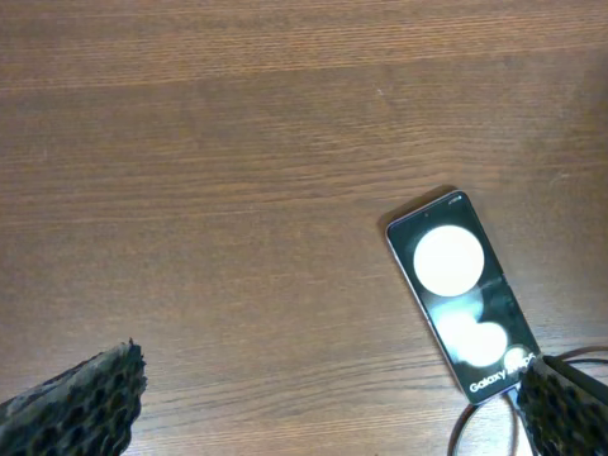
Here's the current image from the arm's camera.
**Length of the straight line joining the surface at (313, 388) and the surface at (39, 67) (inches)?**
12.9 in

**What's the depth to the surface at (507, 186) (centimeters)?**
32.0 cm

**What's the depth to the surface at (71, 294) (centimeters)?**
34.0 cm

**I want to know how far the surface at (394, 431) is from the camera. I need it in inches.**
13.3 in

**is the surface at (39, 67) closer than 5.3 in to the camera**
nope

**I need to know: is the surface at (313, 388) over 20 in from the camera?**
nope

